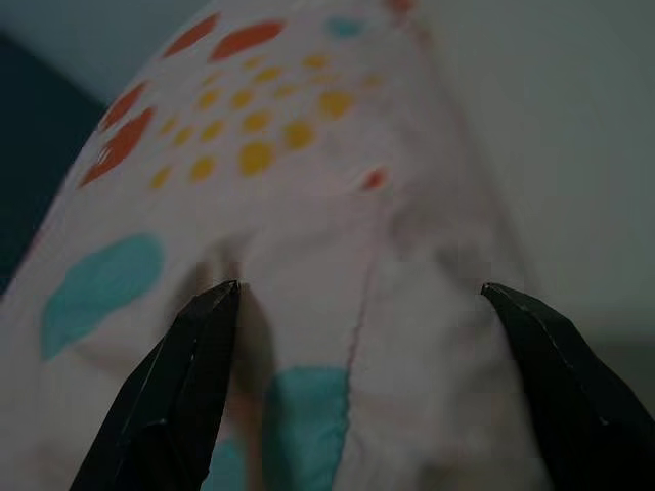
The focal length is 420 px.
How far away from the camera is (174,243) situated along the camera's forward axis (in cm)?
13.7

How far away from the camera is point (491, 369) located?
0.086m

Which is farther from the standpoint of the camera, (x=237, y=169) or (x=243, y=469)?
(x=237, y=169)

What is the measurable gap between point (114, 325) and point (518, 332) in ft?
0.360

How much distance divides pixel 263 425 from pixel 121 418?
0.042 m

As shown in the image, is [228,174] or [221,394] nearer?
[221,394]

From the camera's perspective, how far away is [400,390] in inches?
3.62

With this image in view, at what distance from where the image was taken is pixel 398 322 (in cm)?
10.0

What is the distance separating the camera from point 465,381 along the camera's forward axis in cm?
8.6

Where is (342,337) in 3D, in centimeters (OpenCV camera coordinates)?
(0.4, 2.4, 10.2)

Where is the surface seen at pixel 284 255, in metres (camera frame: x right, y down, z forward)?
(-0.013, 0.004, 0.123)

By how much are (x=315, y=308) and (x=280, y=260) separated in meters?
0.023

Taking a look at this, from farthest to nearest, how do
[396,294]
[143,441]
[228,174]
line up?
[228,174], [396,294], [143,441]

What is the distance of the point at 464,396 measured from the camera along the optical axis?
8.6 cm

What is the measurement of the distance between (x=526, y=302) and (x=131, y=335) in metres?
0.105

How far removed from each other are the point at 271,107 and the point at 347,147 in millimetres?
46

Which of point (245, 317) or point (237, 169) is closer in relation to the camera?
point (245, 317)

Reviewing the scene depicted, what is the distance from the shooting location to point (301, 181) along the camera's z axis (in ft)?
0.456

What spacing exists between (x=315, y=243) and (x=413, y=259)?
0.104ft

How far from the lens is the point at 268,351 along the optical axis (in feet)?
0.346

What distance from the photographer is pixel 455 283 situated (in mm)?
98

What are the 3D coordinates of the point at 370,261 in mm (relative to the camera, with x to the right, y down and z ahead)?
(11, 5, 103)

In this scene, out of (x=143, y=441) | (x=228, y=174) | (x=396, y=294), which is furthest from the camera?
(x=228, y=174)
